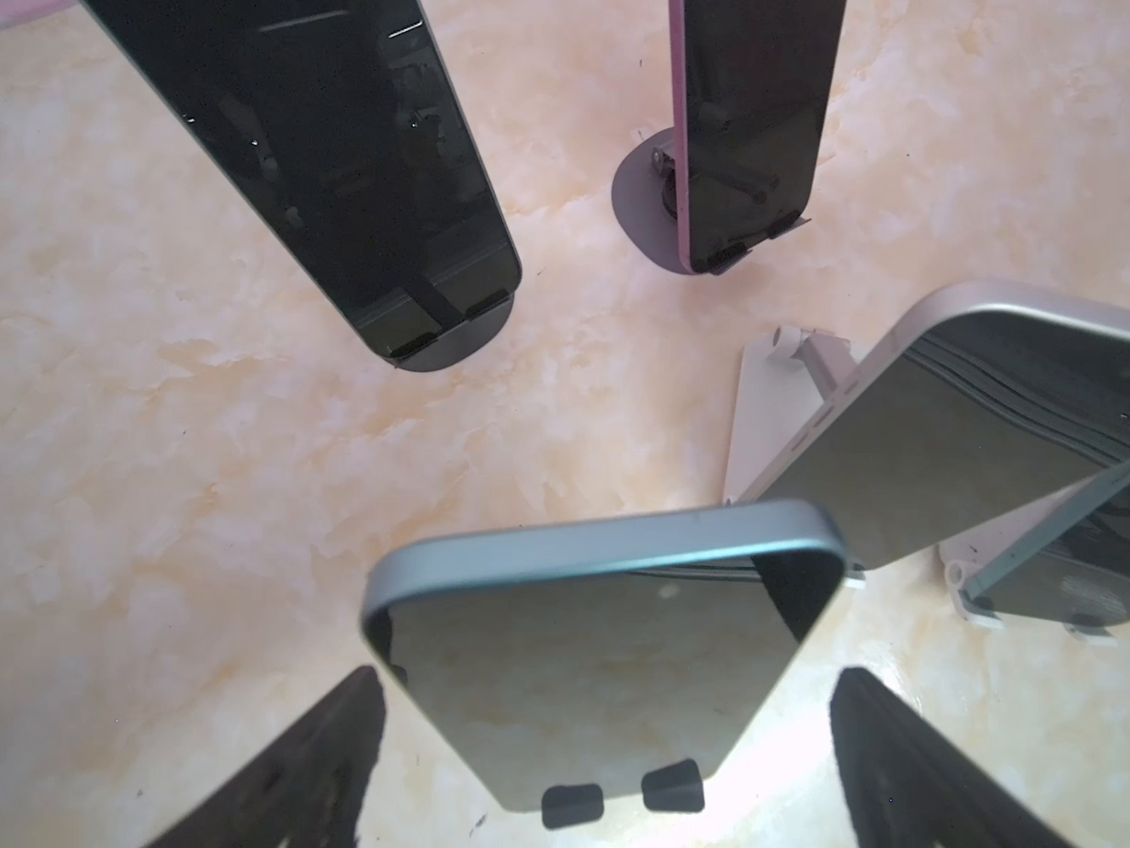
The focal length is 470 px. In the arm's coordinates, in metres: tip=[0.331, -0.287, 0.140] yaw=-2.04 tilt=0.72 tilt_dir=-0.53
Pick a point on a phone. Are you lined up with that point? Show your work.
Phone: at (311, 92)
Where the gripper would land if it went straight down: (601, 689)
Error right in the image ≈ -0.080 m
Error up in the image ≈ 0.144 m
Image right, in the arm's axes = (cos(yaw), sin(yaw)) = (cos(-2.04), sin(-2.04)) = (-0.452, -0.892)
Image up, in the arm's axes = (-sin(yaw), cos(yaw)) = (0.892, -0.452)
Move = error right × image right + error up × image up = -0.080 × (-0.452, -0.892) + 0.144 × (0.892, -0.452) = (0.165, 0.006) m
Target = tip + move = (0.331, -0.287) + (0.165, 0.006) = (0.496, -0.281) m
Length of the move = √(0.165² + 0.006²) = 0.165 m
Lined up (within 0.02 m)? 0.165 ≥ 0.02, so no
